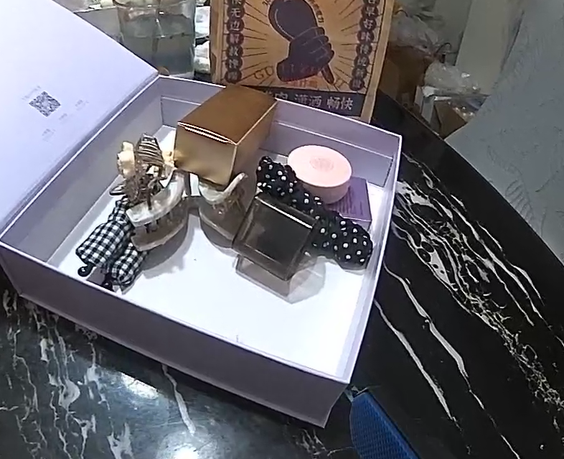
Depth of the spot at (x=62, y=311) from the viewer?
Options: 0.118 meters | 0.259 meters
0.259 meters
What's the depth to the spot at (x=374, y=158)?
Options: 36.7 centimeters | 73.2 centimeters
36.7 centimeters
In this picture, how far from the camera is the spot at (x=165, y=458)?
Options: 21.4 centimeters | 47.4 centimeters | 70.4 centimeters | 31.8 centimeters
21.4 centimeters
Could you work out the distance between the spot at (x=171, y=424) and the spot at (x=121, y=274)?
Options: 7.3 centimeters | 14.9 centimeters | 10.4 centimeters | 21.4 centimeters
10.4 centimeters
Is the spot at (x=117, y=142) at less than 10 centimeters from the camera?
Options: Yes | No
No
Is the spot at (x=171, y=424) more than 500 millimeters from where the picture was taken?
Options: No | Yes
No
